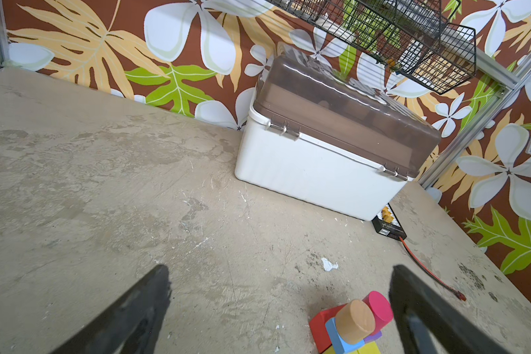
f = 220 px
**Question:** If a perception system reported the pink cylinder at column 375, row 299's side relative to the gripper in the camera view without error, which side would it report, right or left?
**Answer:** right

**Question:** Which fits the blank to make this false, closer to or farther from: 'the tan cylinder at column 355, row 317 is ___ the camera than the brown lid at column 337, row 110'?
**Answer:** farther from

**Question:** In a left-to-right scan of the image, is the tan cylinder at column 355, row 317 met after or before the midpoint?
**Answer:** after

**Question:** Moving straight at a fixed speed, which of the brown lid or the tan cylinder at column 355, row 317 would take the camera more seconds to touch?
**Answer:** the brown lid

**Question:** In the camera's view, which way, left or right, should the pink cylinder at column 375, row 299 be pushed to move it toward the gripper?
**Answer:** left

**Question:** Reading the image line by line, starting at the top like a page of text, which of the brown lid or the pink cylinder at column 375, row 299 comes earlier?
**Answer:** the brown lid

